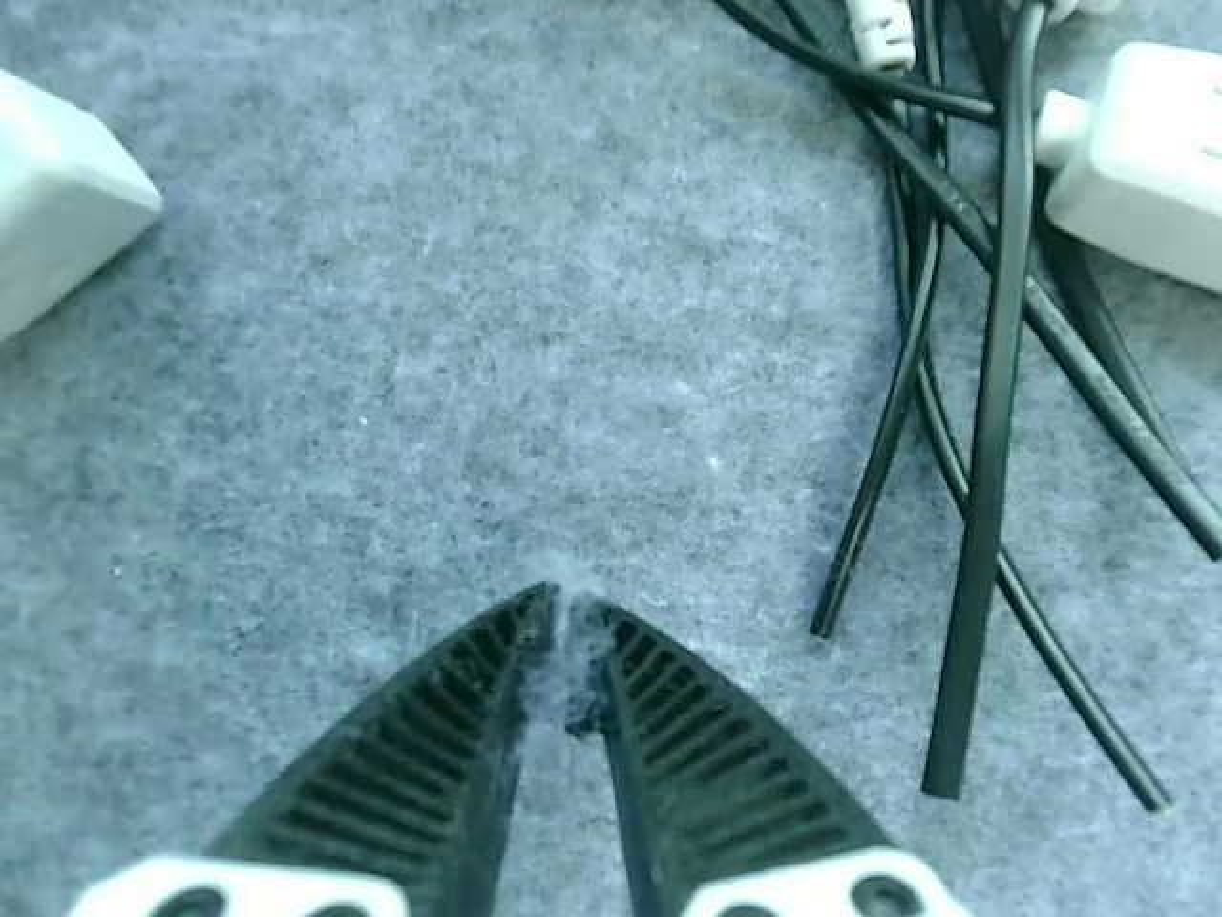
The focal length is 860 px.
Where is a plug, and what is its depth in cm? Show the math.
Location: (1131, 151)
Edge pixels: (1128, 46), (1128, 258)
Apparent span = 258 - 46 = 212 px
True span ≈ 3.4 cm
Depth = focal length * true span / apparent span = 860 * 3.4 / 212 = 13.8 cm
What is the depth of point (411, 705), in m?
0.10
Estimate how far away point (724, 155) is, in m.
0.16
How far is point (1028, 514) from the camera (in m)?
0.15
